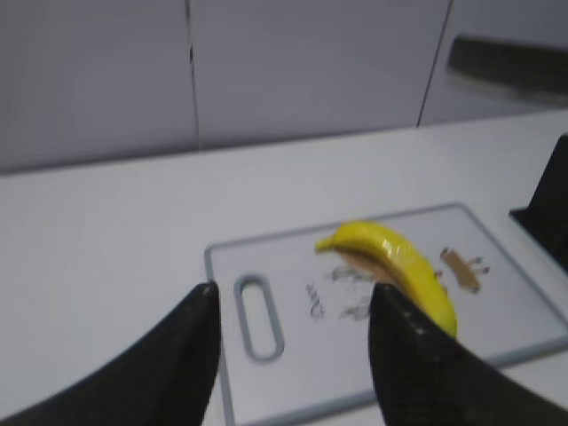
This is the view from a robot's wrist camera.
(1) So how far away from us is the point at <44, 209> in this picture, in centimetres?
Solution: 66.4 cm
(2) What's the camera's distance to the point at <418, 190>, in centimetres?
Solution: 69.5 cm
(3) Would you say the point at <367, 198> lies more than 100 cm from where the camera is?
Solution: nope
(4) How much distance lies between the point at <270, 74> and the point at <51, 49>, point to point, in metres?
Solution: 0.310 m
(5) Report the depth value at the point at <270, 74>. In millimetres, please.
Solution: 698 mm
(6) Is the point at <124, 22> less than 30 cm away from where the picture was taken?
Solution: nope
